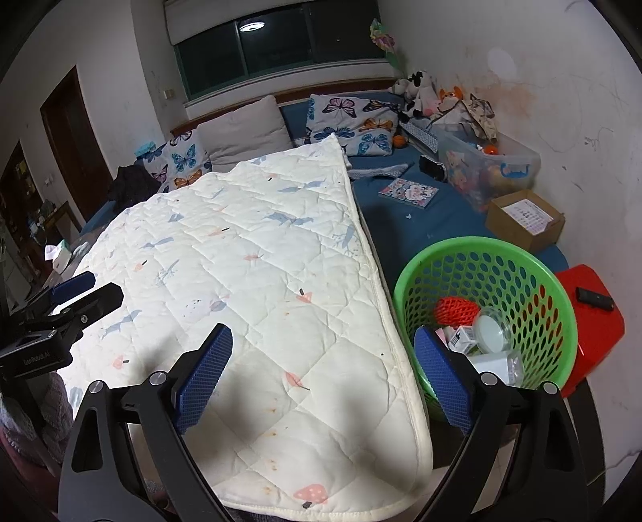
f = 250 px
I'd like to know how much farther the cardboard box at pixel [526, 219] is than the green perforated basket at pixel [534, 277] from where the camera is.
35.7 cm
what is distance of the booklet at pixel [409, 193] to the camera
93.9 cm
Compare the depth of the surface at [493, 195] and the surface at [530, 231]; which is closer to the camera?
The surface at [530, 231]
